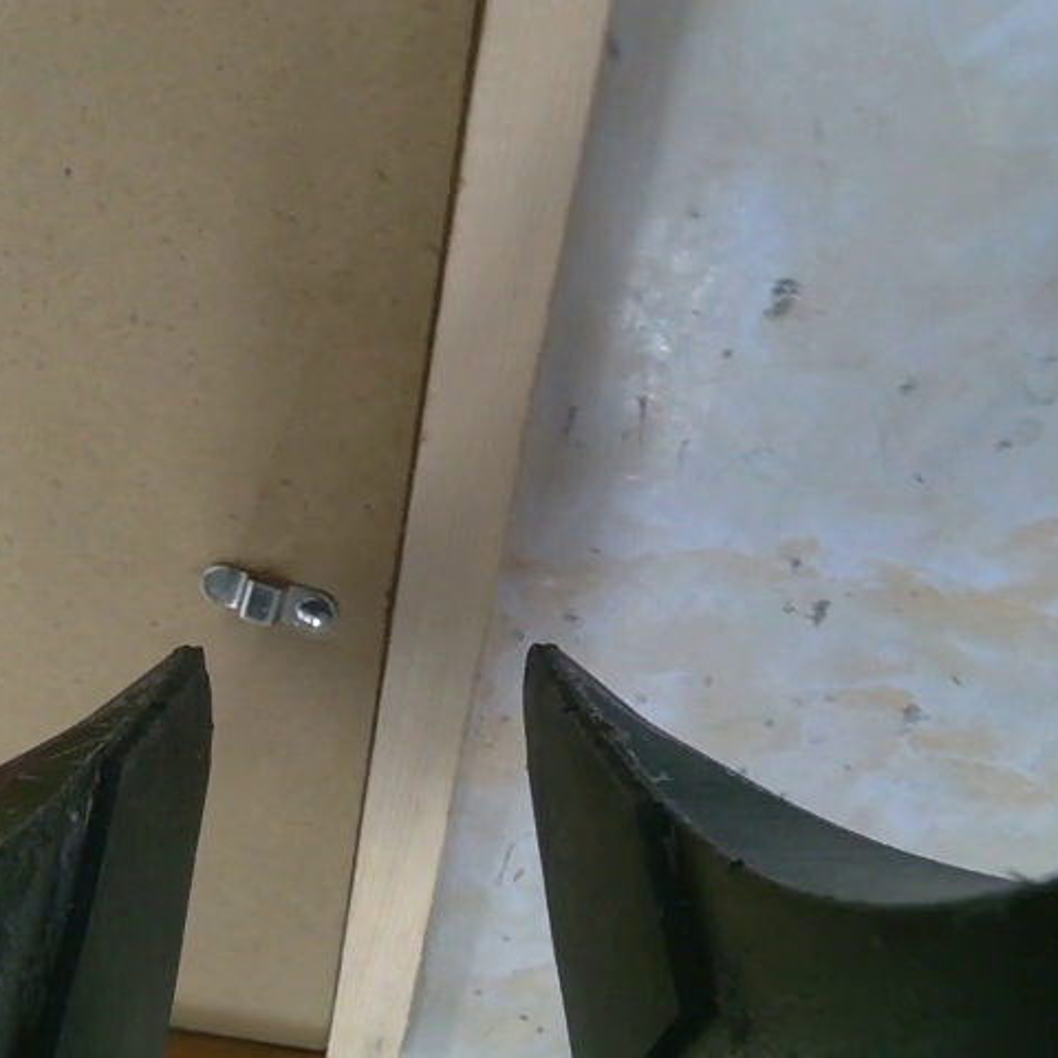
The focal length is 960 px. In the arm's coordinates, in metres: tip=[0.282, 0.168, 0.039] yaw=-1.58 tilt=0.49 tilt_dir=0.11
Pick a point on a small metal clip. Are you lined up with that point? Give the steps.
Small metal clip: at (292, 605)
Where the gripper would land: (375, 616)
Offset right in the picture ~ -0.015 m
Offset up in the picture ~ 0.001 m
Picture right, in the arm's axes = (cos(yaw), sin(yaw)) = (cos(-1.58), sin(-1.58)) = (-0.009, -1.000)
Picture up, in the arm's axes = (-sin(yaw), cos(yaw)) = (1.000, -0.009)
Move = offset right * picture right + offset up * picture up = -0.015 * (-0.009, -1.000) + 0.001 * (1.000, -0.009) = (0.001, 0.015) m
New position = tip + move = (0.282, 0.168) + (0.001, 0.015) = (0.283, 0.183) m
Distance to move = sqrt(0.001**2 + 0.015**2) = 0.015 m
Lined up (within 0.02 m)? 0.015 < 0.02, so yes
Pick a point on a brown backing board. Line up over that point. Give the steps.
Brown backing board: at (538, 42)
Where the gripper would land: (375, 616)
Offset right in the picture ~ 0.022 m
Offset up in the picture ~ 0.088 m
Picture right, in the arm's axes = (cos(yaw), sin(yaw)) = (cos(-1.58), sin(-1.58)) = (-0.009, -1.000)
Picture up, in the arm's axes = (-sin(yaw), cos(yaw)) = (1.000, -0.009)
Move = offset right * picture right + offset up * picture up = 0.022 * (-0.009, -1.000) + 0.088 * (1.000, -0.009) = (0.088, -0.023) m
New position = tip + move = (0.282, 0.168) + (0.088, -0.023) = (0.370, 0.145) m
Distance to move = sqrt(0.088**2 + (-0.023)**2) = 0.091 m
Lined up to begin with (within 0.02 m)? 0.091 >= 0.02, so no
